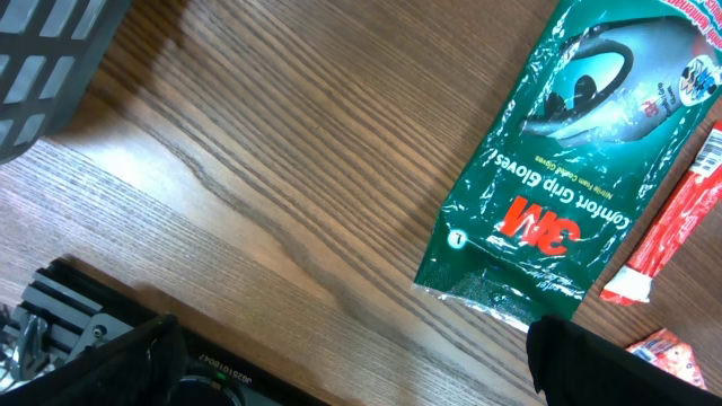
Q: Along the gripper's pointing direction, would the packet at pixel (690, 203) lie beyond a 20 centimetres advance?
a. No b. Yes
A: a
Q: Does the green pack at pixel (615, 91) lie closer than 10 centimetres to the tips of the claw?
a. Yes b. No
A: b
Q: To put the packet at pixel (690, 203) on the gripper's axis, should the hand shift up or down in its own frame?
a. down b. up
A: a
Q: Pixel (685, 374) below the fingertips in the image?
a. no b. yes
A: b
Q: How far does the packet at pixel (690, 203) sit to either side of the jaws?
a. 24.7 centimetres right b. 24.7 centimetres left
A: a
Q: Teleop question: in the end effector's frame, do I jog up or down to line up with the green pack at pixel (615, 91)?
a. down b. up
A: b
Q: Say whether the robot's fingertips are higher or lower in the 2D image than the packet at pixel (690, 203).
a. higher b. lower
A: b
